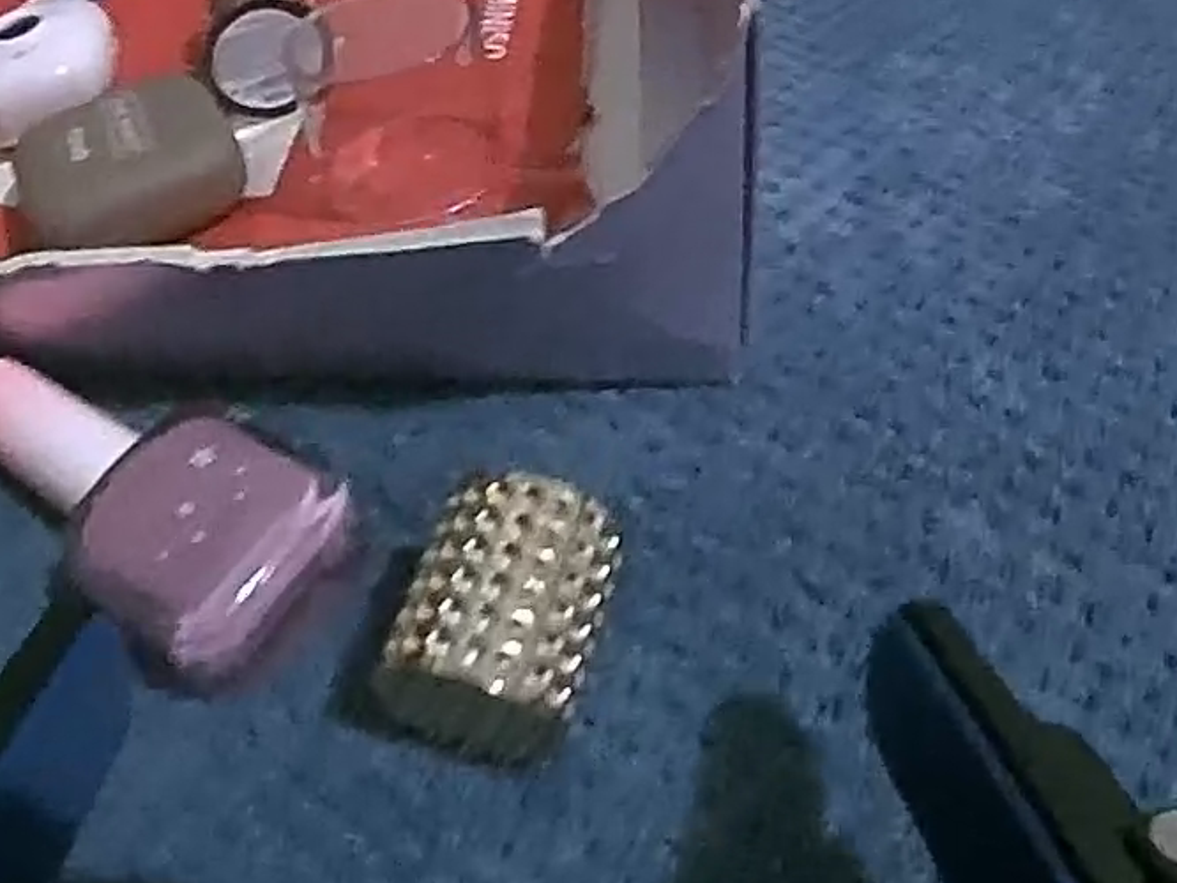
**Question:** How wide does the studded metal cylinder measure, in centimeters?
**Answer:** 2

**Question:** how long is the studded metal cylinder actually, not in the image
Give it in centimeters.
**Answer:** 4

**Question:** Depth to the pink-capped polish bottle, please. Give it in centimeters.
**Answer:** 14

